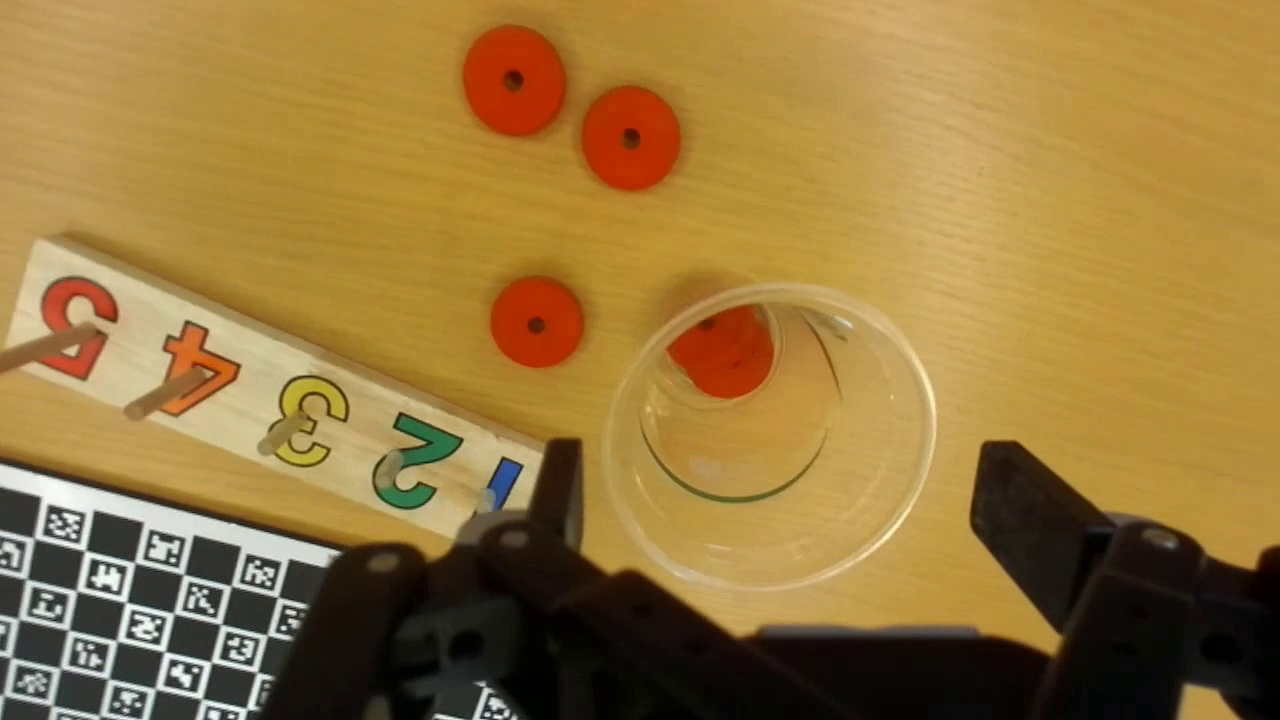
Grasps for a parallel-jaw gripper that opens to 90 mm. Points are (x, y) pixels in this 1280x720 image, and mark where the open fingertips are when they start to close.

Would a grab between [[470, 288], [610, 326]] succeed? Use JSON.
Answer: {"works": true}

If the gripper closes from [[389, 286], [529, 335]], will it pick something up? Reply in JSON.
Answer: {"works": false, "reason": "finger_hits_object"}

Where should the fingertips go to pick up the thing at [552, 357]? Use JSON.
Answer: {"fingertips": [[467, 297], [607, 339]]}

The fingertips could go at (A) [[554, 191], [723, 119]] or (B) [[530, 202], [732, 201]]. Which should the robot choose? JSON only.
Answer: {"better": "A", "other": "slips"}

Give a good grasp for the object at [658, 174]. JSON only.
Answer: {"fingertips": [[573, 189], [690, 86]]}

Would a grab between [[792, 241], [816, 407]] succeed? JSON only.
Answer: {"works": false, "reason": "slips"}

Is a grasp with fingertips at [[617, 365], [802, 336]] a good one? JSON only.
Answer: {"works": false, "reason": "slips"}

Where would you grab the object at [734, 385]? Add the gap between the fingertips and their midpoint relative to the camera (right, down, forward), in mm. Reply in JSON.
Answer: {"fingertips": [[700, 253], [728, 428]], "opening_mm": 78, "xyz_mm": [30, -9, 302]}

